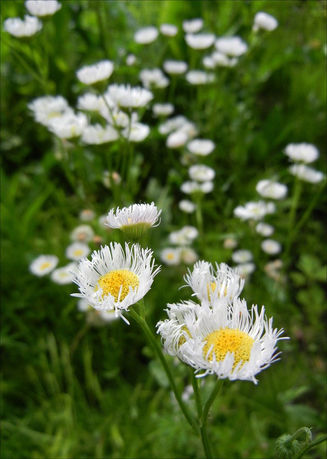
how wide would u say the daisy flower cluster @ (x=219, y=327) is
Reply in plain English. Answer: To fit around the daisy flower cluster @ (x=219, y=327), the fingers should spread 2.4 cm.
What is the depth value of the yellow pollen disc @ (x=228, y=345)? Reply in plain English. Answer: Along the camera's viewing axis, the yellow pollen disc @ (x=228, y=345) is 13.2 cm out.
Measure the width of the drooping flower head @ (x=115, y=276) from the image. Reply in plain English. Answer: The estimated width of the drooping flower head @ (x=115, y=276) is 1.8 cm.
